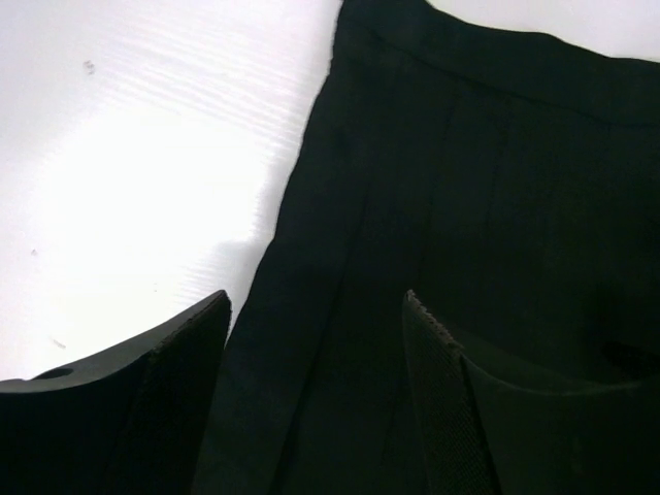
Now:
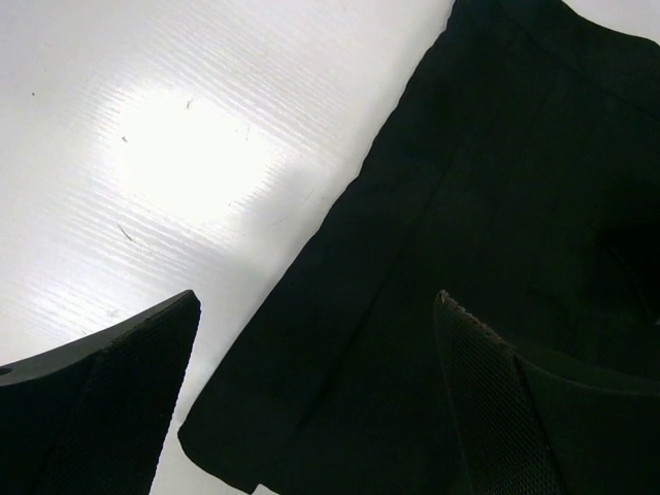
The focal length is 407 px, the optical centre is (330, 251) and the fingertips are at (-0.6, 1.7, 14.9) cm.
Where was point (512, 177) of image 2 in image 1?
[433, 203]
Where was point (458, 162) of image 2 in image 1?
[373, 203]
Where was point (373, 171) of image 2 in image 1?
[288, 231]
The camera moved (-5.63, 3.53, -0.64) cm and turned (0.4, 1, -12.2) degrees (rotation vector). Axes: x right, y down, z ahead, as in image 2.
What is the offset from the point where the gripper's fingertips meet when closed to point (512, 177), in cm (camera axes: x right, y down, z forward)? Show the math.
Match in image 1: (433, 203)
Lens distortion: small
With the camera's turn undone = (433, 203) rotated by (-0.4, -1, 12.2) degrees = (433, 228)
Parallax in x = 433 - 512 = -79 px
Pixels from centre = 433 - 330 = 103 px
Depth = (focal length * move right - pixels from centre * move ahead) / parallax = (407 * (-5.63) - 103 * (-0.64)) / (-79) = (-2291.41 - (-65.92)) / (-79) = -2225.49 / (-79) = 28.2 cm
Right of the camera = (x - centre x) * depth / focal length = (512 - 330) * 28.2 / 407 = 12.6 cm
Down from the camera = (y - centre y) * depth / focal length = (177 - 251) * 28.2 / 407 = -5.1 cm
Offset = (right, down, depth) - fingertips = (12.6, -5.1, 28.2) - (-0.6, 1.7, 14.9) = (13.2, -6.8, 13.3) cm
Would the fingertips close on that exact spot? no
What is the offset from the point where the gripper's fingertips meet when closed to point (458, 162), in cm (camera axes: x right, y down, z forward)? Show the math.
Match in image 1: (373, 203)
Lens distortion: small
With the camera's turn undone = (373, 203) rotated by (-0.4, -1, 12.2) degrees = (375, 215)
Parallax in x = 375 - 458 = -83 px
Pixels from centre = 375 - 330 = 45 px
Depth = (focal length * move right - pixels from centre * move ahead) / parallax = (407 * (-5.63) - 45 * (-0.64)) / (-83) = (-2291.41 - (-28.8)) / (-83) = -2262.61 / (-83) = 27.3 cm
Right of the camera = (x - centre x) * depth / focal length = (458 - 330) * 27.3 / 407 = 8.6 cm
Down from the camera = (y - centre y) * depth / focal length = (162 - 251) * 27.3 / 407 = -6.0 cm
Offset = (right, down, depth) - fingertips = (8.6, -6.0, 27.3) - (-0.6, 1.7, 14.9) = (9.2, -7.7, 12.4) cm
Would the fingertips close on that exact spot? no
